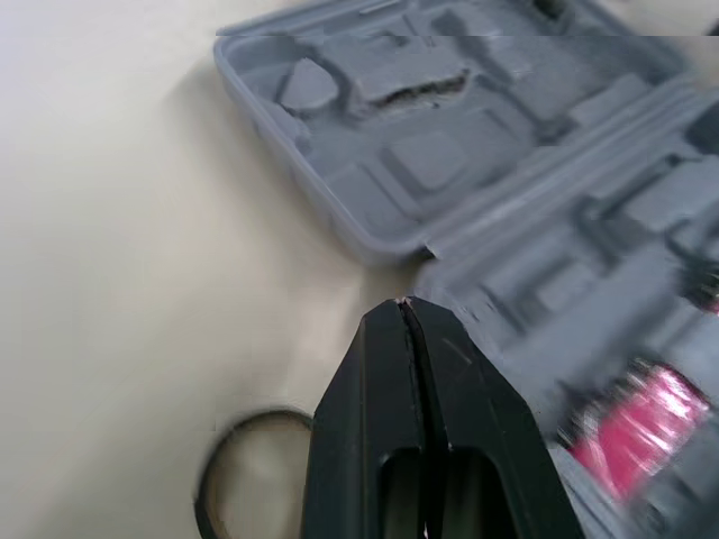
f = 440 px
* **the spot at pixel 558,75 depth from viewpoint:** 8 inches
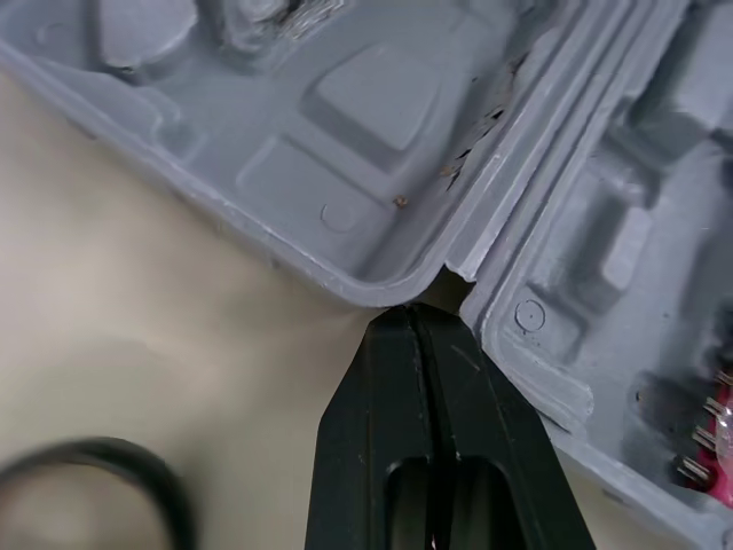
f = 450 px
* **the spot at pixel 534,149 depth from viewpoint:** 4 inches
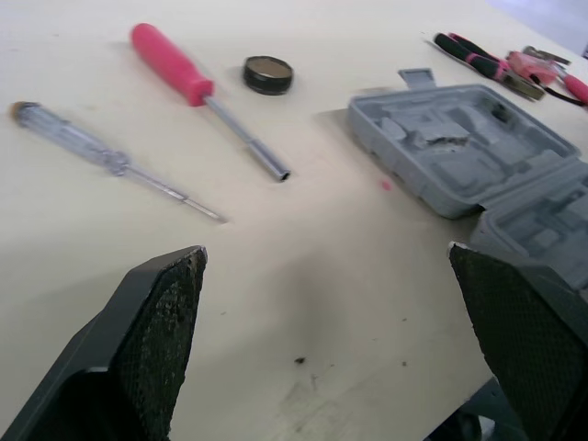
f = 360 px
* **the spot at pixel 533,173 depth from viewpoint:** 10 inches
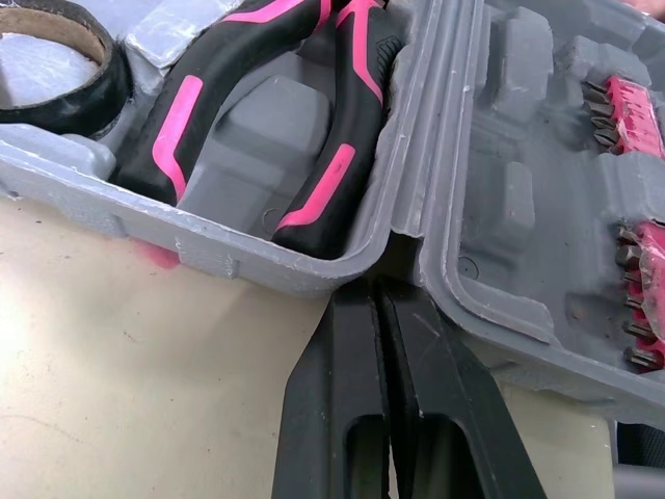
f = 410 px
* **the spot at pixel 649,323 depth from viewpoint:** 4 inches
